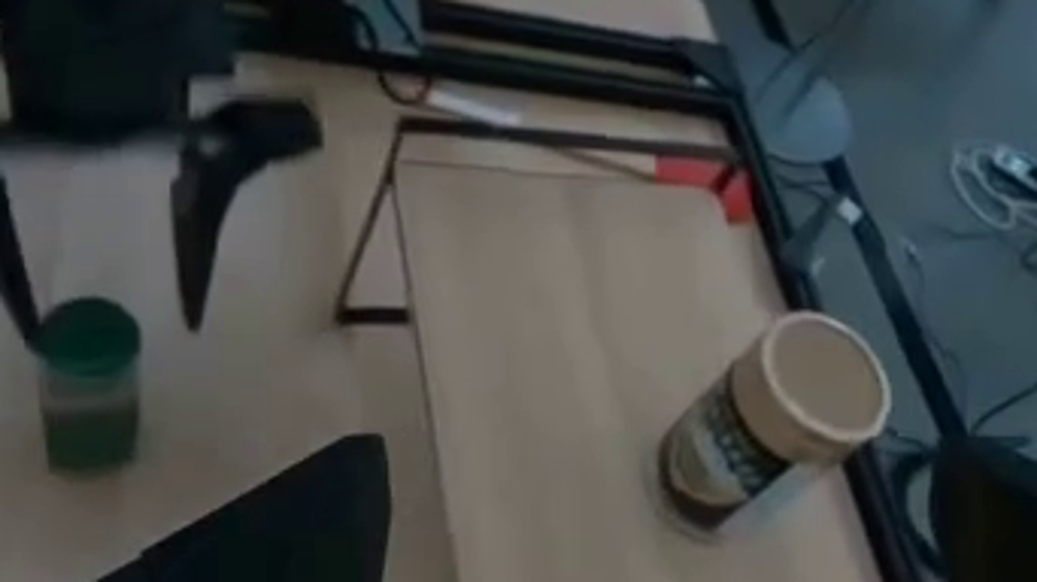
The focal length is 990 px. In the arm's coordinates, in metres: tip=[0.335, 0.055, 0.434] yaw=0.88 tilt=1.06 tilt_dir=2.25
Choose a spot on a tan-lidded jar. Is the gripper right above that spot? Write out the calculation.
Tan-lidded jar: at (771, 422)
Where the gripper would land: below the image
Error right in the image ≈ 0.141 m
Error up in the image ≈ 0.149 m
Image right, in the arm's axes = (cos(yaw), sin(yaw)) = (cos(0.88), sin(0.88)) = (0.637, 0.771)
Image up, in the arm's axes = (-sin(yaw), cos(yaw)) = (-0.771, 0.637)
Move = error right × image right + error up × image up = 0.141 × (0.637, 0.771) + 0.149 × (-0.771, 0.637) = (-0.025, 0.204) m
Target = tip + move = (0.335, 0.055) + (-0.025, 0.204) = (0.310, 0.259) m
Distance to move = √((-0.025)² + 0.204²) = 0.206 m
Lined up (within 0.02 m)? 0.206 ≥ 0.02, so no
